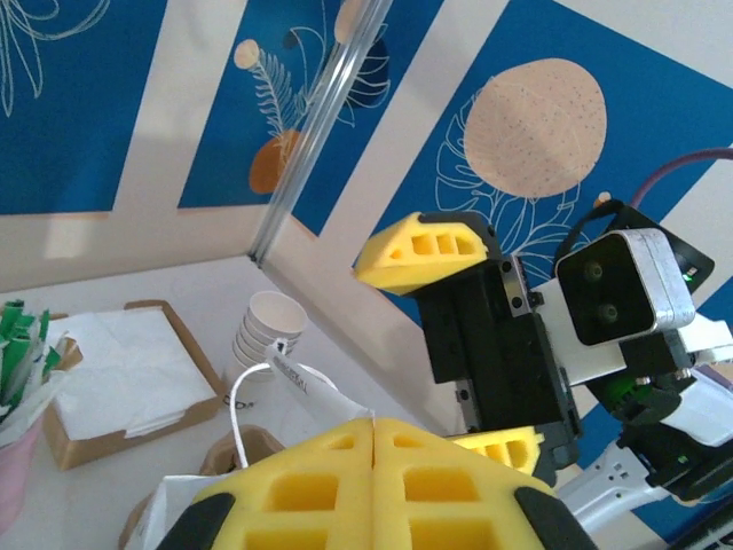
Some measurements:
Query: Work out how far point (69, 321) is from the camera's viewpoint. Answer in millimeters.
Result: Its depth is about 624 millimeters.
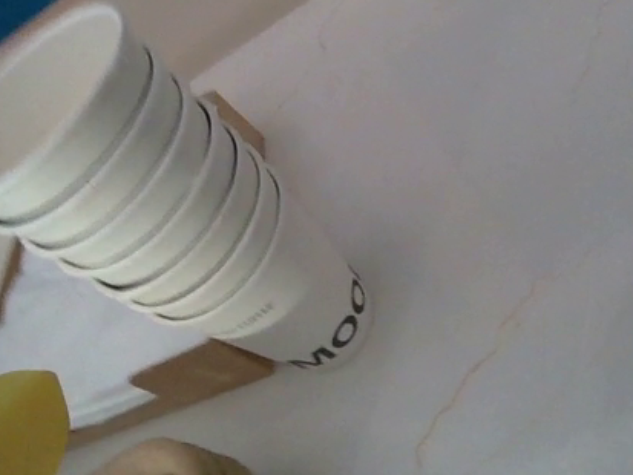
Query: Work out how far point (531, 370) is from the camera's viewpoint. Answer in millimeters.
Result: Its depth is about 282 millimeters.
